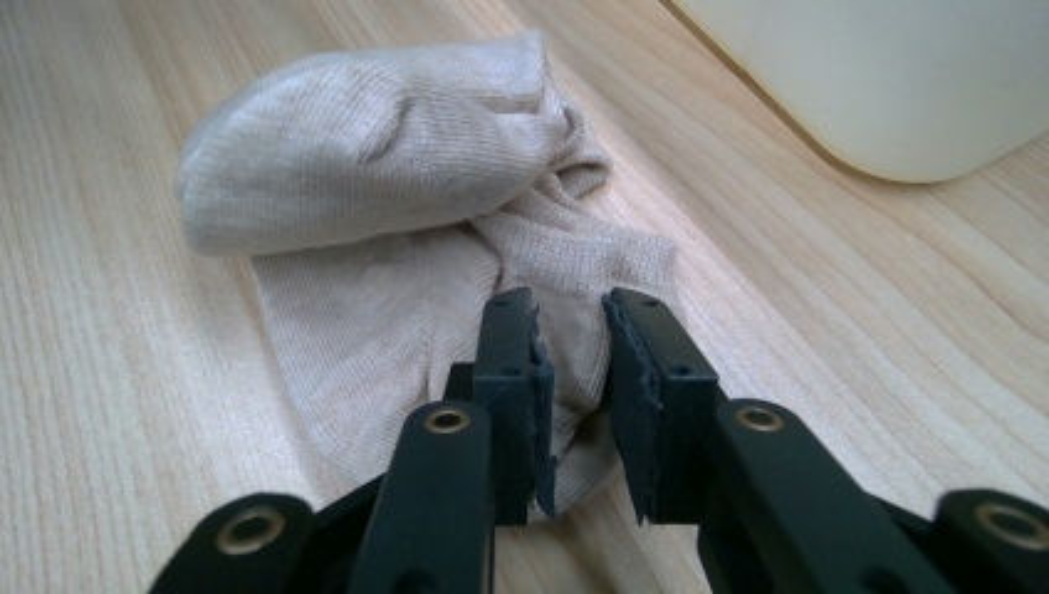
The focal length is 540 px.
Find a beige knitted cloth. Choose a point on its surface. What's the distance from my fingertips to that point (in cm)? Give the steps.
Where the fingertips would meet: pixel (566, 328), depth ≈ 11.2 cm
Beige knitted cloth: pixel (392, 169), depth ≈ 8.4 cm
Ahead = object depth − fingertip depth = 8.4 − 11.2 = -2.8 cm
Right of the fingertips ≈ -2.9 cm
Down from the fingertips ≈ -2.7 cm
Straight-line distance = √(ahead² + right² + down²) = √((-2.8)² + (-2.9)² + (-2.7)²) = 4.9 cm
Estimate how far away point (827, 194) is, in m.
0.135
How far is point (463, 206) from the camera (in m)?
0.096
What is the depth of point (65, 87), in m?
0.156
